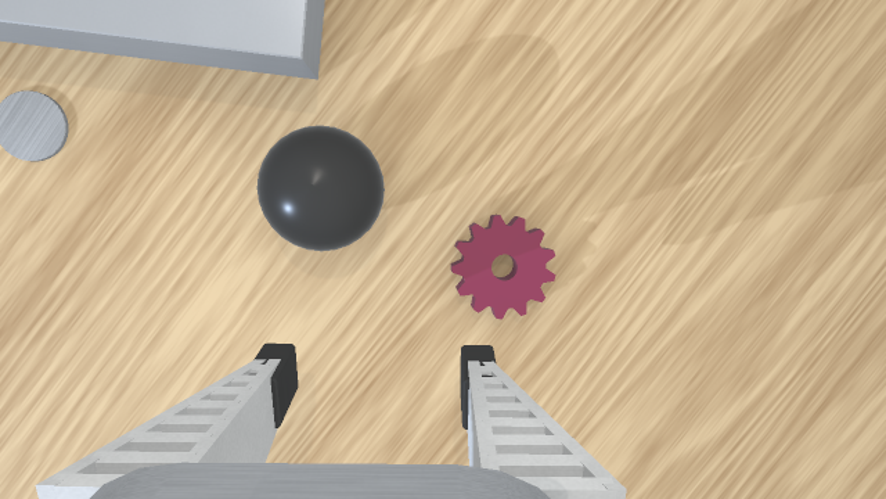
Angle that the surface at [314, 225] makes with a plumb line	56 deg
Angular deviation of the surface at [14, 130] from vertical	90 deg
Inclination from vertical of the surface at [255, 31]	90 deg
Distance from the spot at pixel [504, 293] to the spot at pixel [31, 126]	6.8 inches
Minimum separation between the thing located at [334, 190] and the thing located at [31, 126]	2.9 inches
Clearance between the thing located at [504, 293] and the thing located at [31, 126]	5.5 inches
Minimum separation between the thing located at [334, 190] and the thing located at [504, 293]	1.2 inches
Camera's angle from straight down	6 deg
